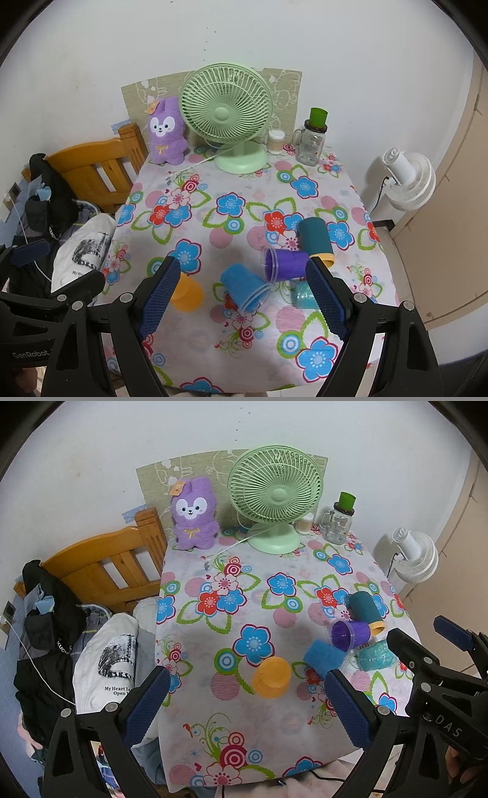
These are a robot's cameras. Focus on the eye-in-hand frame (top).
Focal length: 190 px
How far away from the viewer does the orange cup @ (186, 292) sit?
273 mm
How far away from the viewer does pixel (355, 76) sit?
443 mm
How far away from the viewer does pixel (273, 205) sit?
483 mm
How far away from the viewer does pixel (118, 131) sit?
519 mm
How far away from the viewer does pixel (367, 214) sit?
461 mm
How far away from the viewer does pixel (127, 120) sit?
542 mm
